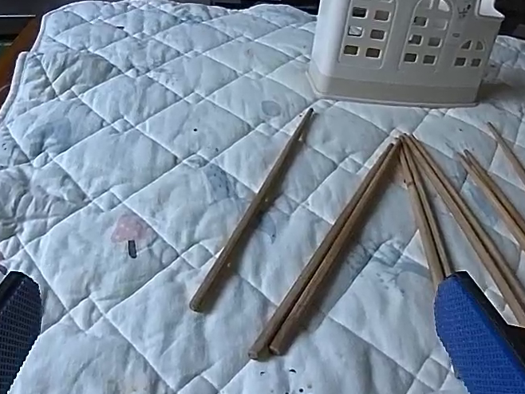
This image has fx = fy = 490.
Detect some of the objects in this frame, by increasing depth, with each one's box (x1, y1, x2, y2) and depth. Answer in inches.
wooden chopstick: [190, 108, 314, 312]; 11.5 in
wooden chopstick: [250, 139, 401, 360]; 12.0 in
wooden chopstick: [399, 145, 447, 286]; 12.6 in

